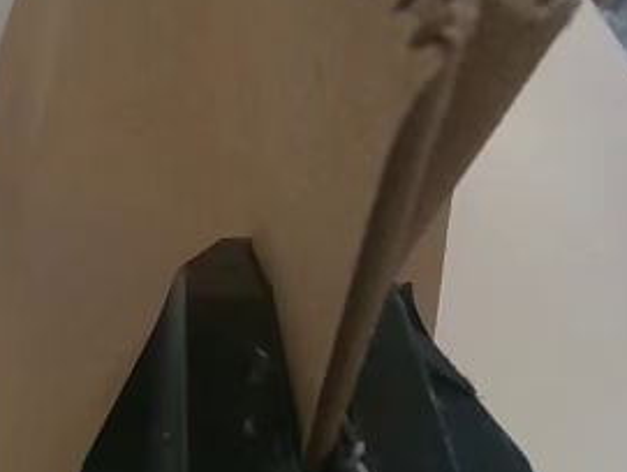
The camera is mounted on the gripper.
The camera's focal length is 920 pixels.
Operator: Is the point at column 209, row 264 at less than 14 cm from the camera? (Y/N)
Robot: Y
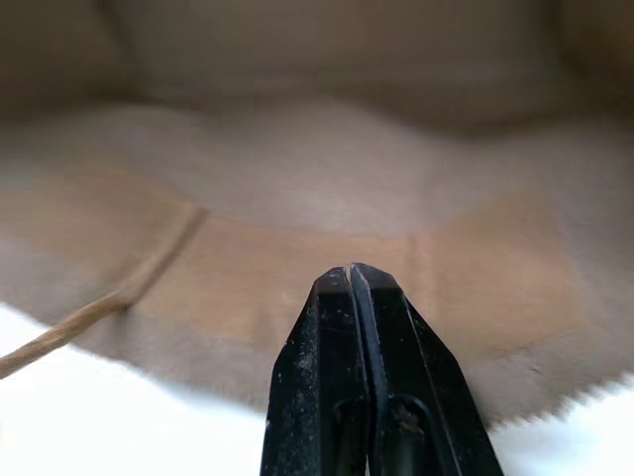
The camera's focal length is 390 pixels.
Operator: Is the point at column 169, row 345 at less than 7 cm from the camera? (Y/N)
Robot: N
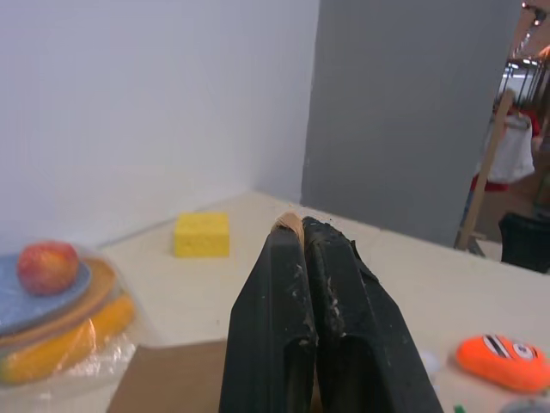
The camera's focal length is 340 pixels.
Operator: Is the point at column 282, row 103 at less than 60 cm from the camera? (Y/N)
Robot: N
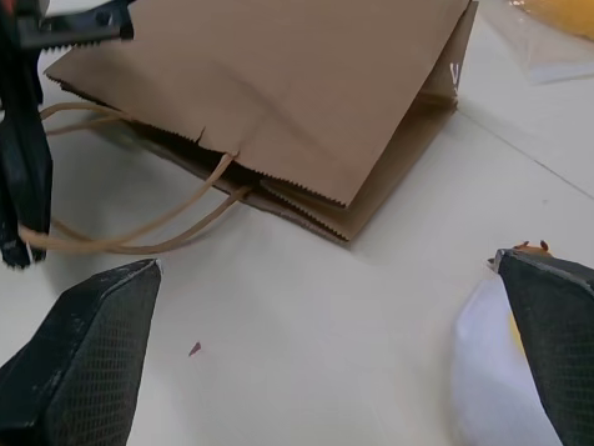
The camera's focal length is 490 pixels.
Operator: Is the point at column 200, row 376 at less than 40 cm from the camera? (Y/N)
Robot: Y
